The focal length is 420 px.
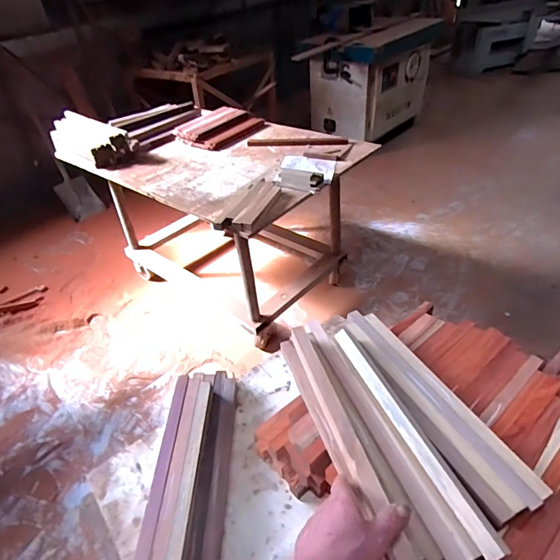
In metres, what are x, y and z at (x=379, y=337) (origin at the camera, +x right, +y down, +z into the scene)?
(0.169, 0.098, 0.713)

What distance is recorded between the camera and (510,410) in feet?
2.038

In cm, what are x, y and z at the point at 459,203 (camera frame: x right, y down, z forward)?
(108.1, -46.2, 253.3)

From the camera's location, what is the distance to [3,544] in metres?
1.271

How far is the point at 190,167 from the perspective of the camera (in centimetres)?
162.8

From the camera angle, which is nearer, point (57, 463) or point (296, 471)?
point (296, 471)

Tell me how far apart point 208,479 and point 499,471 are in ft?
1.301

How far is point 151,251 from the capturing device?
219.4cm

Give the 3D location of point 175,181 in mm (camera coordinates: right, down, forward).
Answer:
(-382, -362, 1537)

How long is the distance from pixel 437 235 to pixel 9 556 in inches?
89.26

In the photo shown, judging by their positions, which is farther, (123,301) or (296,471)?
(123,301)

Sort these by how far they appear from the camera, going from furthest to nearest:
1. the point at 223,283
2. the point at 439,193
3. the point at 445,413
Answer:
the point at 439,193
the point at 223,283
the point at 445,413

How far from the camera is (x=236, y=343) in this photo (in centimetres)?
181.4

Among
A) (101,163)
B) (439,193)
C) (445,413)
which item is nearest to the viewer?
(445,413)

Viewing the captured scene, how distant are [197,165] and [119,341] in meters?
0.871

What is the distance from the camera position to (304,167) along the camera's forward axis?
152.5 centimetres

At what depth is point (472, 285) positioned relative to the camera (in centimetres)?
200.2

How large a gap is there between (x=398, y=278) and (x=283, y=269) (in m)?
0.587

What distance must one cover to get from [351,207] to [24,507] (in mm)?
2120

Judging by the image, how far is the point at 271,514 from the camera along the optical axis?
617 millimetres

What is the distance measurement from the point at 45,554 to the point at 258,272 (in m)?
1.356

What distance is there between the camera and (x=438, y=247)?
225.3 centimetres
